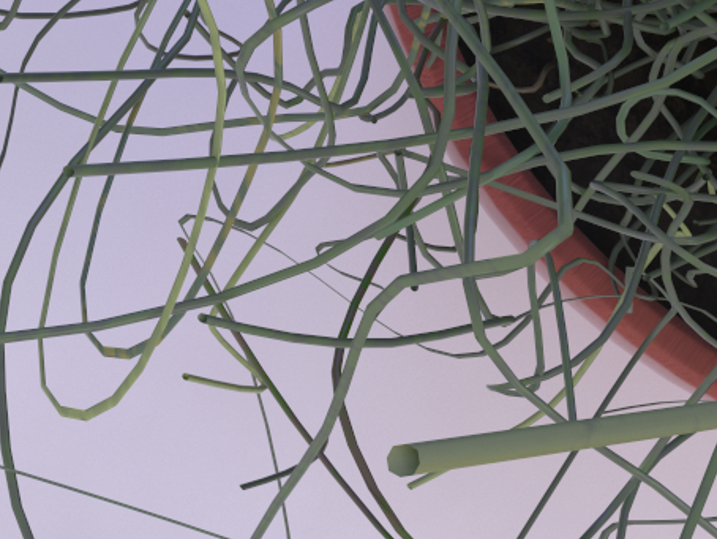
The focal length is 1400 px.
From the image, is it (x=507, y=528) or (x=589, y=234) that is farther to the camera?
(x=507, y=528)

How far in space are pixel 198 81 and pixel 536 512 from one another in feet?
0.53

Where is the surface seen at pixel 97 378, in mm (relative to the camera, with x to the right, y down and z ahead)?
(-62, 26, 335)

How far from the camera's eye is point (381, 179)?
1.09 feet

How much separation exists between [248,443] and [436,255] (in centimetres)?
6

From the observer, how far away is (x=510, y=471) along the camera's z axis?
33 cm

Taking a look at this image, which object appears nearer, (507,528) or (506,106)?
(506,106)

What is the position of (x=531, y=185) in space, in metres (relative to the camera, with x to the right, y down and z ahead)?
(0.03, -0.01, 0.22)

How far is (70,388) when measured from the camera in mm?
336

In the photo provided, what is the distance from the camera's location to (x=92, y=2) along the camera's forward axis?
0.34 meters

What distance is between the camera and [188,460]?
334 millimetres

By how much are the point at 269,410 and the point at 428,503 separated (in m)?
0.04

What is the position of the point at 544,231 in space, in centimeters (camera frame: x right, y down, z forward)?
(3, -1, 22)

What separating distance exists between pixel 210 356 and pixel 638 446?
0.10 meters

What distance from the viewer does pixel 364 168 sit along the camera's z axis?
1.09ft

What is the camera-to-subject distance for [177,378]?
0.33 metres

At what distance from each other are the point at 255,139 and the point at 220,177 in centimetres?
1

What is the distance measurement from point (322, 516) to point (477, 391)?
47mm

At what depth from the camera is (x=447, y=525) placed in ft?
1.08

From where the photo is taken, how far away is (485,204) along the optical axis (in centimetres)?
23

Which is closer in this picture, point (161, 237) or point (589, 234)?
point (589, 234)
